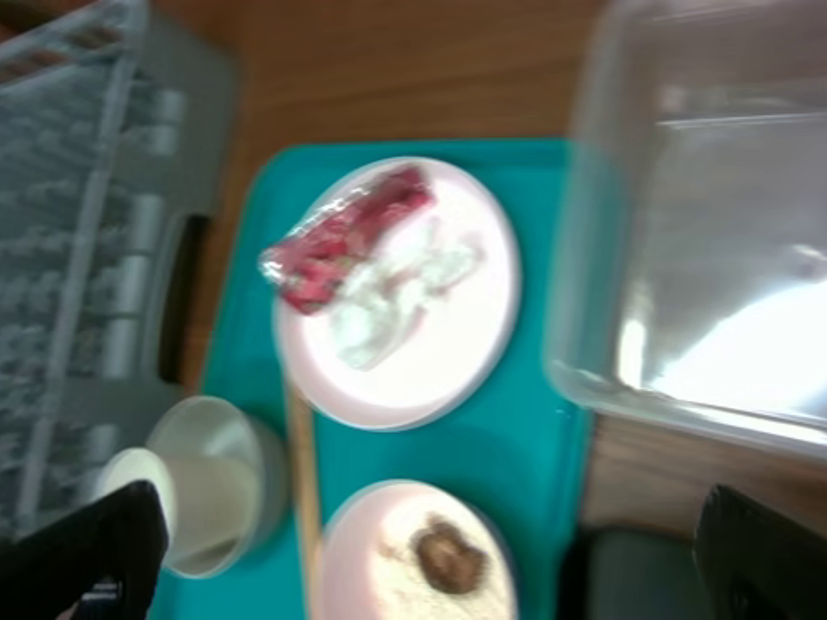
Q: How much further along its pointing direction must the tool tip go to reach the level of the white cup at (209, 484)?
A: Approx. 203mm.
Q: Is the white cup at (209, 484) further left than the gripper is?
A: Yes.
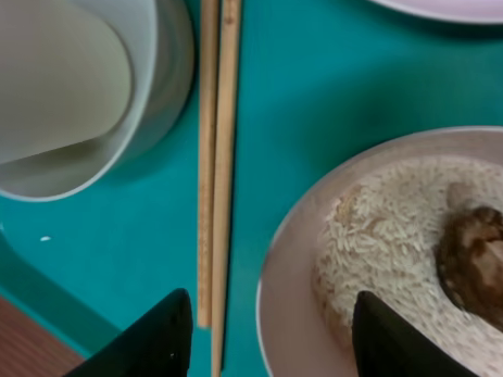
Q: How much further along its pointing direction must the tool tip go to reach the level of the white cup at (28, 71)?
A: Approx. 27mm.
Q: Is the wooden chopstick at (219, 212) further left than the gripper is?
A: Yes.
